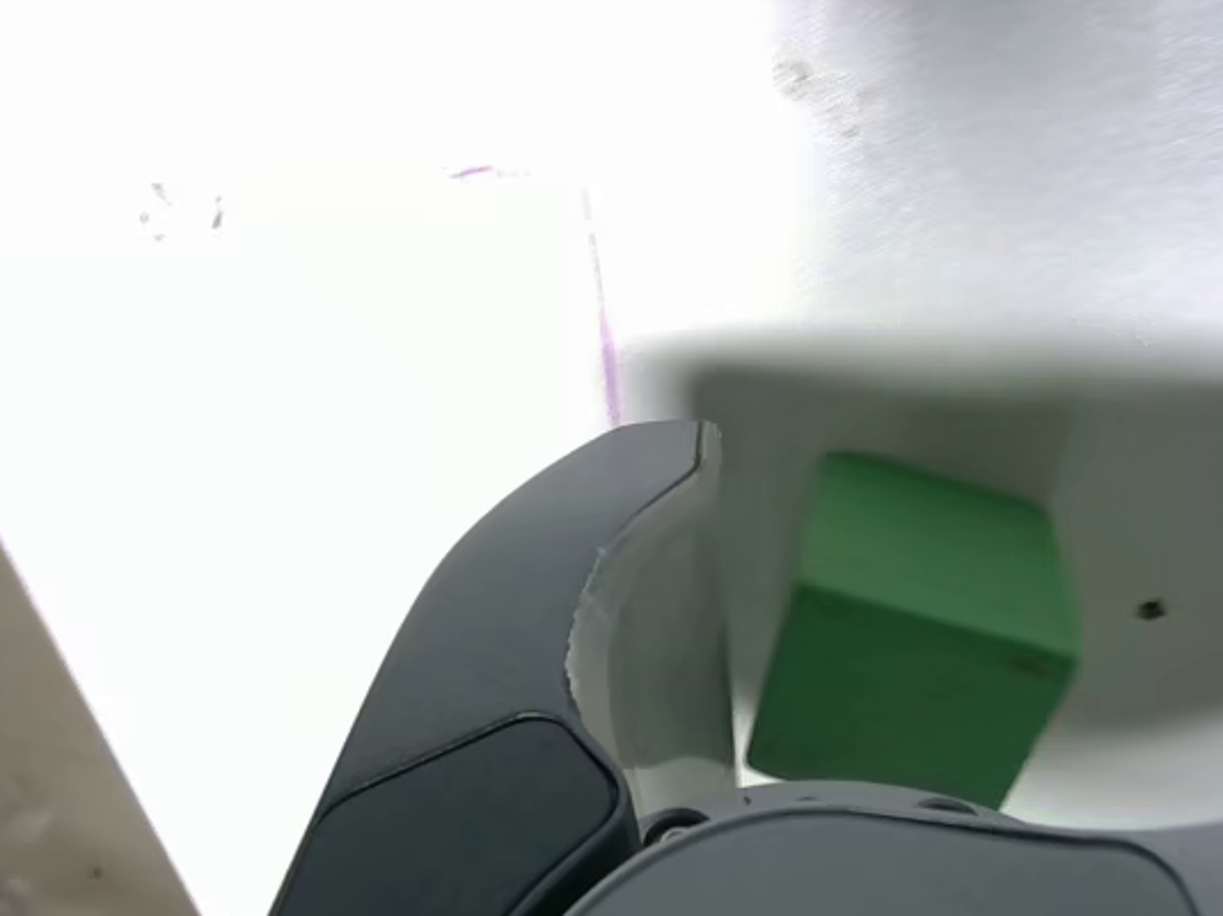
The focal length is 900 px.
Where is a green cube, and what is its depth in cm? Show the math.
Pixel: (928, 644)
Edges: (791, 608), (1068, 679)
Apparent size = √((1068 − 791)² + (679 − 608)²) = 286 px
Real size ≈ 3.8 cm
Distance = focal length × real size / apparent size = 900 × 3.8 / 286 = 12.0 cm
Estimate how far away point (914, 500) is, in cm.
14.5
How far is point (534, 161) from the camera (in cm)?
14.0
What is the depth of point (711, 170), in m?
0.135
